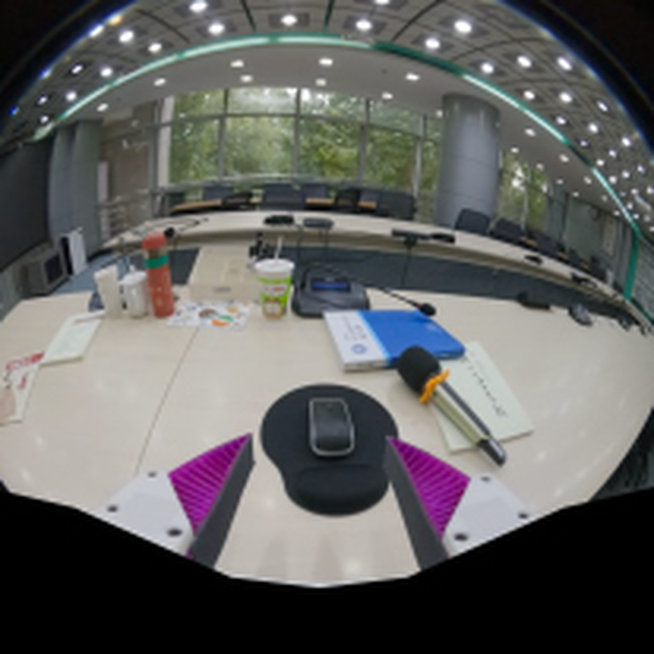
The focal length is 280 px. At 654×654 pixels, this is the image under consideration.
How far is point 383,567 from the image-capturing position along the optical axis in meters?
0.218

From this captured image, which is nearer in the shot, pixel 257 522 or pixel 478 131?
pixel 257 522

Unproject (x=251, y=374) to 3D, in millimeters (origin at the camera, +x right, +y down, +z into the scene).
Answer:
(-141, 88, 499)

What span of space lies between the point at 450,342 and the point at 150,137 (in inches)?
233.89

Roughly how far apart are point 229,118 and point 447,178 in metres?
4.068

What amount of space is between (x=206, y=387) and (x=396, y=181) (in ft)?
19.072

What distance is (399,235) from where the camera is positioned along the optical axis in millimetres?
1780

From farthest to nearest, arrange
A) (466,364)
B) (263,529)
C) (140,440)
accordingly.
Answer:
1. (466,364)
2. (140,440)
3. (263,529)

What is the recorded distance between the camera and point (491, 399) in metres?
0.463

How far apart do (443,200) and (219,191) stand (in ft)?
11.731

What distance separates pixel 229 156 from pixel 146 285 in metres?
5.050

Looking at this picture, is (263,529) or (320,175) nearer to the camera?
(263,529)

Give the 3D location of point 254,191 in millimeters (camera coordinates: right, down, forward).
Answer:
(-1384, -2646, 4773)

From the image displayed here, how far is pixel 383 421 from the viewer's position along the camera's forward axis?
421mm

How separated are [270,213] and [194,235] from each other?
2.883ft

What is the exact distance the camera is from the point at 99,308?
2.142ft

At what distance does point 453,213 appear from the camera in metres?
3.616

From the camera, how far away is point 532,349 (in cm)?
66.7

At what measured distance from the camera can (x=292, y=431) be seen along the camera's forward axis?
1.286 ft

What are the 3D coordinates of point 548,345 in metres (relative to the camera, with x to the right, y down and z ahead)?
(0.741, 0.054, 0.696)

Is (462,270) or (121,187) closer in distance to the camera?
(462,270)

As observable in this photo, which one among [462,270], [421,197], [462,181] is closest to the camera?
[462,270]

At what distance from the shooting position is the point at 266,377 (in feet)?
1.631
